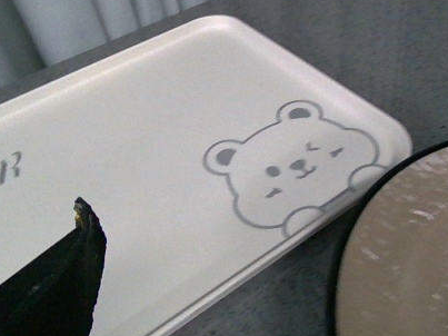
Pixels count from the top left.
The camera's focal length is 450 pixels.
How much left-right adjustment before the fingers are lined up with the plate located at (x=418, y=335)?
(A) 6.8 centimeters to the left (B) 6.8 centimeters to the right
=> (B)
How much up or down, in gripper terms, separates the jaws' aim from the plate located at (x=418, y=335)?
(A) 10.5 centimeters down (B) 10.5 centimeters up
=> (A)
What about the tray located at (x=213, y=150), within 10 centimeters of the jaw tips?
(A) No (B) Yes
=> (A)
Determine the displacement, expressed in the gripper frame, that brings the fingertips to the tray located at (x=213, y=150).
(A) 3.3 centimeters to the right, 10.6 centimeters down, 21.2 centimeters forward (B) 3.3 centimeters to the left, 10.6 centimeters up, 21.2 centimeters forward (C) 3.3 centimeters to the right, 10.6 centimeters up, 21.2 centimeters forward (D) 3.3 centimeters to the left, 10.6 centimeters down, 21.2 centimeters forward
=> (D)
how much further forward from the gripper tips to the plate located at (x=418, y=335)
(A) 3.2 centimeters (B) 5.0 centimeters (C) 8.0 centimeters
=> (B)
